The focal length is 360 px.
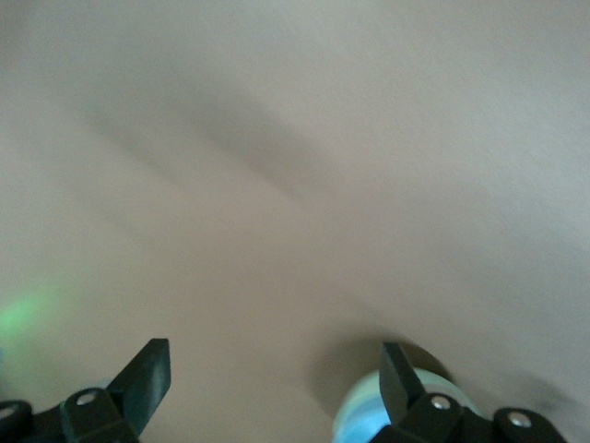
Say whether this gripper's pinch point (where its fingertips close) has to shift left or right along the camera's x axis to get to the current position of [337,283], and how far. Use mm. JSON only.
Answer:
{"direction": "right", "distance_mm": 47}

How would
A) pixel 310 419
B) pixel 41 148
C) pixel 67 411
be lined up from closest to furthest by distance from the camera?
pixel 67 411 → pixel 41 148 → pixel 310 419

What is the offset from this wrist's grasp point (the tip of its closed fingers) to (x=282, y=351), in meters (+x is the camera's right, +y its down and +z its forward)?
(-0.006, 0.068, 0.206)

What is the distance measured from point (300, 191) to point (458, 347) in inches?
7.91

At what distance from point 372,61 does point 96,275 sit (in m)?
0.354

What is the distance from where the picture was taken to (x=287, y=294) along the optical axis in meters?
0.344

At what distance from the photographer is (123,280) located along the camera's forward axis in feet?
1.268

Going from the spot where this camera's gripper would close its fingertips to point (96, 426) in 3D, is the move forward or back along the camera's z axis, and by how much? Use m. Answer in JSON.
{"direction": "back", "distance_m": 0.075}

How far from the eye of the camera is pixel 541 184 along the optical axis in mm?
258

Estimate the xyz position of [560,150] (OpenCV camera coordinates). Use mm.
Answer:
(184, -52, 247)

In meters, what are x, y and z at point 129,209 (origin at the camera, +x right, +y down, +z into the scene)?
(-0.166, -0.016, 0.350)

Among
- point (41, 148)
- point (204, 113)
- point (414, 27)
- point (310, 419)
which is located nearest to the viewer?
point (414, 27)

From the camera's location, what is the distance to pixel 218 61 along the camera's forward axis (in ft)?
0.916

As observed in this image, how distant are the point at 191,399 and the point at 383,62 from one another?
1.374 feet

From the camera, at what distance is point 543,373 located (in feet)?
1.019

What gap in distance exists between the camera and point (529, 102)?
241 mm

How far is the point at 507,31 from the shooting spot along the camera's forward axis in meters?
0.230

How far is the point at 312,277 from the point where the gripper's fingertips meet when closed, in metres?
0.168

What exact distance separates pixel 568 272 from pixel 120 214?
399 millimetres

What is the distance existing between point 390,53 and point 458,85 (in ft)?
0.172

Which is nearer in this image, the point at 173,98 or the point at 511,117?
the point at 511,117

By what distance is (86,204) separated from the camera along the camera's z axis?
361 millimetres

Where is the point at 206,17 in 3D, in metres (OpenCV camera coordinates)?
(-0.070, -0.158, 0.269)

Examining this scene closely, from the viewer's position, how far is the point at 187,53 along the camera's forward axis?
0.926ft

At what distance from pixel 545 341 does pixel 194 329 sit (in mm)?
334

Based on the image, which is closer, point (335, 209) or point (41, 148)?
point (335, 209)

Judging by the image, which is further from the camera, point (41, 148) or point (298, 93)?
point (41, 148)
